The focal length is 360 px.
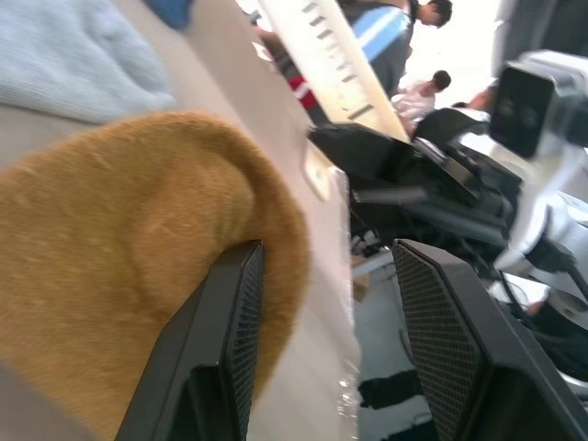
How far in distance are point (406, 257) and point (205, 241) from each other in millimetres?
50

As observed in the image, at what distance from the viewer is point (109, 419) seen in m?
0.076

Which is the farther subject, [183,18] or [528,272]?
[183,18]

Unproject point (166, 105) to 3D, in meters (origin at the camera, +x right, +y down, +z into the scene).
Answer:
(-0.062, -0.057, 0.174)

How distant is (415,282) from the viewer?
0.281ft

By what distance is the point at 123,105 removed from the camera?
147 mm

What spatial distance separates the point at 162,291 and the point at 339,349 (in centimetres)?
17.3

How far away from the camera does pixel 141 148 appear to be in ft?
0.273

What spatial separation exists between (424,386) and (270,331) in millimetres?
42

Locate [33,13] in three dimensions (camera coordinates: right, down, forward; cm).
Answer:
(-9.1, -7.3, 12.3)

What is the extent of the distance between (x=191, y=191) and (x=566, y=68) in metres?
0.173

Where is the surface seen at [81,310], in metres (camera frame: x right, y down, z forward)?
(-0.045, 0.019, 0.075)

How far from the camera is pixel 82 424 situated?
0.240 feet

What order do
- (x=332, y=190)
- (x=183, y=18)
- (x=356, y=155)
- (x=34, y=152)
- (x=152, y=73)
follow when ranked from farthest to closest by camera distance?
1. (x=332, y=190)
2. (x=183, y=18)
3. (x=356, y=155)
4. (x=152, y=73)
5. (x=34, y=152)

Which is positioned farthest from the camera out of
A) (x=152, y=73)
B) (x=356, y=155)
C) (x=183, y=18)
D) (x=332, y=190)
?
(x=332, y=190)

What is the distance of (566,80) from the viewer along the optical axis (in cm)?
15.3

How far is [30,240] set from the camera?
72 millimetres

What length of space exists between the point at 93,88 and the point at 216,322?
4.51 inches

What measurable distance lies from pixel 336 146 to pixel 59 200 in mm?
154

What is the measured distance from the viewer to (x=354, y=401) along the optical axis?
0.219 m

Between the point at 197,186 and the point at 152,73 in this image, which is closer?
the point at 197,186

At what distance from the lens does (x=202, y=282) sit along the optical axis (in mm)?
82

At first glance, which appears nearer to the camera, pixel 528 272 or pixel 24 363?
pixel 24 363
